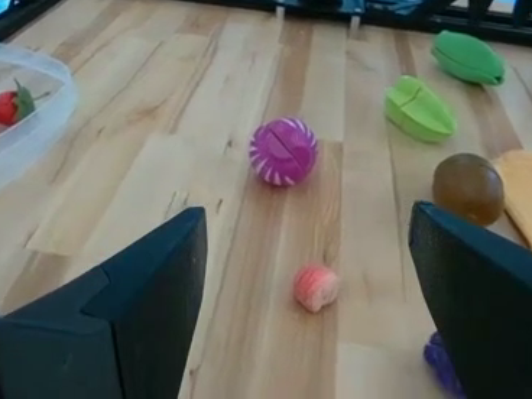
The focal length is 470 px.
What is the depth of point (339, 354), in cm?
27.3
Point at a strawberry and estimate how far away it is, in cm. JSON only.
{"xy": [13, 104], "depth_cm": 39.6}
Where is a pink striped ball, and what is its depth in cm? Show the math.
Pixel: (282, 145)
Endpoints: (253, 167), (314, 137)
Size in the image = √((314 − 253)² + (167 − 137)²) = 68 px
Actual size ≈ 5.4 cm
Depth = focal length × actual size ÷ size in the image = 470 × 5.4 ÷ 68 = 37.3 cm
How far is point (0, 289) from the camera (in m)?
0.290
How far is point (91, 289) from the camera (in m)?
0.066
